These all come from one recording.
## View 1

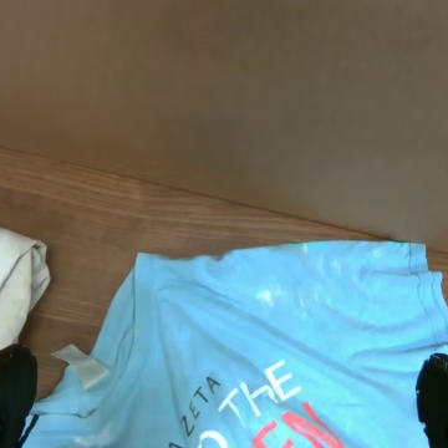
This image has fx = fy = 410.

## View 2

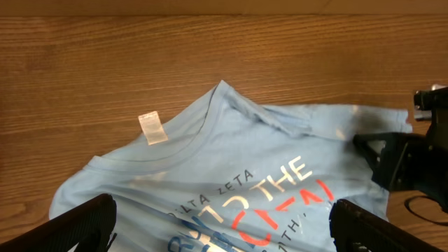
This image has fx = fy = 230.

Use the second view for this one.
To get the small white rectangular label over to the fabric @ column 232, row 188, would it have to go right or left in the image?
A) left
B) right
B

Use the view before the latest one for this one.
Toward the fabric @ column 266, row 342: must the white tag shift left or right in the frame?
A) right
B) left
A

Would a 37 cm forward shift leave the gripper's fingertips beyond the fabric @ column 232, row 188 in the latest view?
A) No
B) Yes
B

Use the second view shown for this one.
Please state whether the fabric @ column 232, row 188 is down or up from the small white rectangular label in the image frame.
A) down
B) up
A

